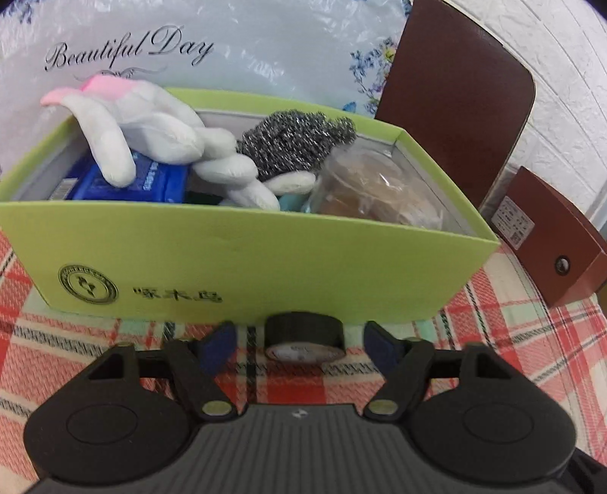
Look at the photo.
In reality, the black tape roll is 4.3 cm wide.
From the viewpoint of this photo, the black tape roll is 13.9 cm away.
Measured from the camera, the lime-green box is 12.2 cm away.
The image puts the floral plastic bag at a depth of 18.0 cm.
